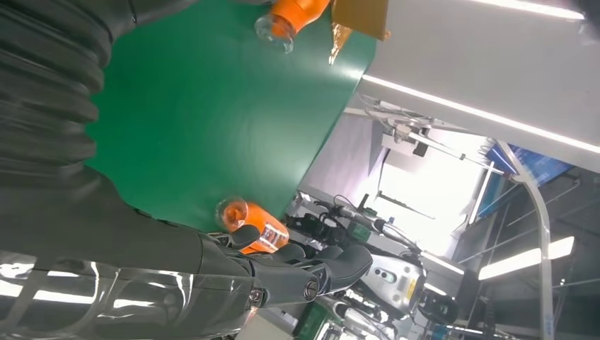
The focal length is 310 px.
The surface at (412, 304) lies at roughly 1.33 m from the camera.
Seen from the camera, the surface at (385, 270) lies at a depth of 1.36 m.
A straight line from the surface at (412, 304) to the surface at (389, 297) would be 0.10 m long.
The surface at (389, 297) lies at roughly 1.35 m from the camera.
